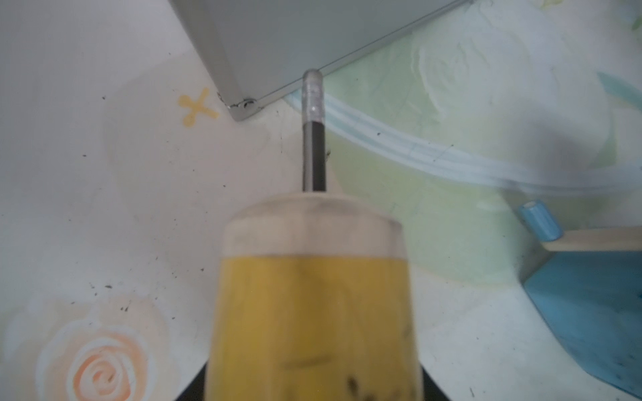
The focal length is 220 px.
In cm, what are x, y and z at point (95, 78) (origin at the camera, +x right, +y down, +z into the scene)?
(-12.5, -6.2, 12.9)

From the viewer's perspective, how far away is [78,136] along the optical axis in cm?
12.3

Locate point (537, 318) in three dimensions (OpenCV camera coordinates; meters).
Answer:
(0.126, 0.066, 0.127)

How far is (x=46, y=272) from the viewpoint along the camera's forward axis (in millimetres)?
112

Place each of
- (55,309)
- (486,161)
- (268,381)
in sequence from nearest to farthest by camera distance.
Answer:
1. (268,381)
2. (55,309)
3. (486,161)

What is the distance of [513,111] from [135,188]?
0.765 ft

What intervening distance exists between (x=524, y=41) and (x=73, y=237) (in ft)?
0.978

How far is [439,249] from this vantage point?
129 mm

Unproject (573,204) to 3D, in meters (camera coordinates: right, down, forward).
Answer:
(0.162, 0.006, 0.140)

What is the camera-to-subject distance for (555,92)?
15.2 cm

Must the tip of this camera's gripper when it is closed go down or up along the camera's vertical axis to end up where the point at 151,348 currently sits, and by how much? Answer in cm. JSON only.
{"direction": "down", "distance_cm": 2.0}

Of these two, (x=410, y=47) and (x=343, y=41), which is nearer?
(x=343, y=41)

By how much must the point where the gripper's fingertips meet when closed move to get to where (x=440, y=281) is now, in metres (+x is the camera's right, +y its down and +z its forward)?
(0.071, -0.004, 0.031)

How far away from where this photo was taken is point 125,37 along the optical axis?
134 mm

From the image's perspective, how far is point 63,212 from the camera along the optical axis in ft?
0.383

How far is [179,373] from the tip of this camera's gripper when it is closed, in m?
0.074

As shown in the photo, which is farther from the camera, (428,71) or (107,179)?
(428,71)

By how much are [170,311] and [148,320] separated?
0.011 m

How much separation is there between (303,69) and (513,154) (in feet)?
0.456

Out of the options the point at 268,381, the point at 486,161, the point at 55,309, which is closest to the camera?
the point at 268,381

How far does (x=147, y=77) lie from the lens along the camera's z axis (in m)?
0.131

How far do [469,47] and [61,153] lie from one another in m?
0.254

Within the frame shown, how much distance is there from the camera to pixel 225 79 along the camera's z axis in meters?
0.097

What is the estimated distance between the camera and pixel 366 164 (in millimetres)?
133

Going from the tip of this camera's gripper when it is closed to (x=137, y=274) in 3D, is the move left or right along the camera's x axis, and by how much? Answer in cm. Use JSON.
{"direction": "left", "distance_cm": 9.0}

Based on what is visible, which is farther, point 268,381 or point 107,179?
point 107,179

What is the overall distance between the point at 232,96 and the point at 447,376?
174 millimetres
